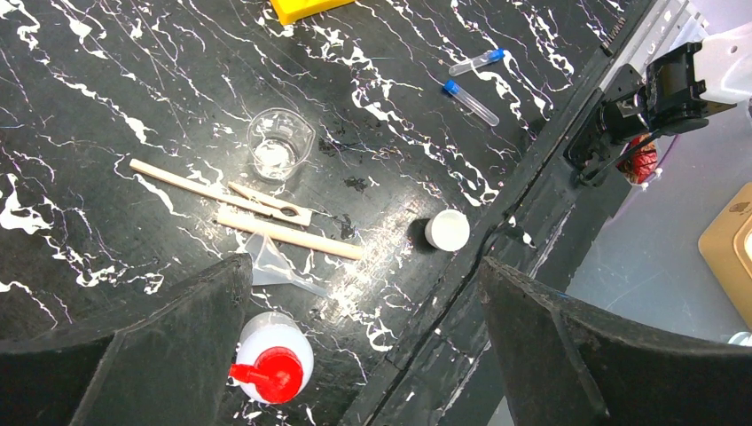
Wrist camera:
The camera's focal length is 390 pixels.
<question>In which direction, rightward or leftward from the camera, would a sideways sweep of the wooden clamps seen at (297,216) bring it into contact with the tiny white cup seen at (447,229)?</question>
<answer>rightward</answer>
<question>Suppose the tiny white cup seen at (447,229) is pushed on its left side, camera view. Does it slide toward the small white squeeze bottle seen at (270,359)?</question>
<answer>no</answer>
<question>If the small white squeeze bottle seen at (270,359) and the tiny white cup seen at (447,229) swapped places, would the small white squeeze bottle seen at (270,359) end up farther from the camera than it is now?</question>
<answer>yes</answer>
